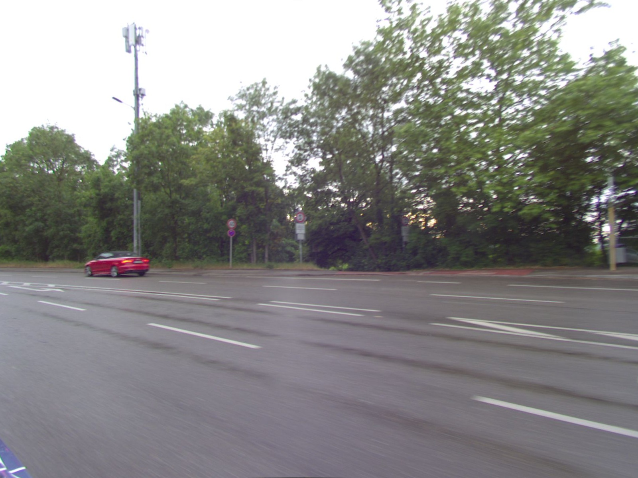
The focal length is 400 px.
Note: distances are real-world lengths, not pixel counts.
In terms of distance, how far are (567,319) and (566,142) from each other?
11.8 m

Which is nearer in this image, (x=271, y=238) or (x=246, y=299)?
(x=246, y=299)

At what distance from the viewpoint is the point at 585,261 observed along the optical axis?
1853 centimetres

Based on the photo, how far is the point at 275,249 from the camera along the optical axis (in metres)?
25.4

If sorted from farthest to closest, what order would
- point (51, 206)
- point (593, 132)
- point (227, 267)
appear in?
point (51, 206) → point (227, 267) → point (593, 132)

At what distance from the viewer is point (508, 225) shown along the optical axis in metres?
19.1

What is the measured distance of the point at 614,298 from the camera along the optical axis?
9673 mm

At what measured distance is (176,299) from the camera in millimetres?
10920

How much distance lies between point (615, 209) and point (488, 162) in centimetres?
614

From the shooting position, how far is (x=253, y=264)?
2473 centimetres

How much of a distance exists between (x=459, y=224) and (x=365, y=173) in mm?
5664

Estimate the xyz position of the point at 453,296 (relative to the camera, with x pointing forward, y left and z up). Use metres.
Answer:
(10.42, -3.45, -1.44)

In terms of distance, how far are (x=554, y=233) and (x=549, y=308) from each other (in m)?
12.1

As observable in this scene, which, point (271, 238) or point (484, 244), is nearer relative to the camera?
point (484, 244)

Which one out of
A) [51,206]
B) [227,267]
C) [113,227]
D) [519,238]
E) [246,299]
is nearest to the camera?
[246,299]

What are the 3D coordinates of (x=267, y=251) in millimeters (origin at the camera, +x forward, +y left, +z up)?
(24844, 3229, -739)

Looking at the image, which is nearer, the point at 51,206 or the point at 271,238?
the point at 271,238

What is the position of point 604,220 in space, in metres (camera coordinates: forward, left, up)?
(18.50, -12.80, 0.80)

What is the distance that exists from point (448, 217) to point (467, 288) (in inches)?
370

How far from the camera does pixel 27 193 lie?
34806 millimetres

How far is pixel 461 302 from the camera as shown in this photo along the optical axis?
9.46 metres

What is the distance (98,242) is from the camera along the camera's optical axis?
31.6 meters

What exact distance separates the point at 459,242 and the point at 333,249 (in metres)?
10.6
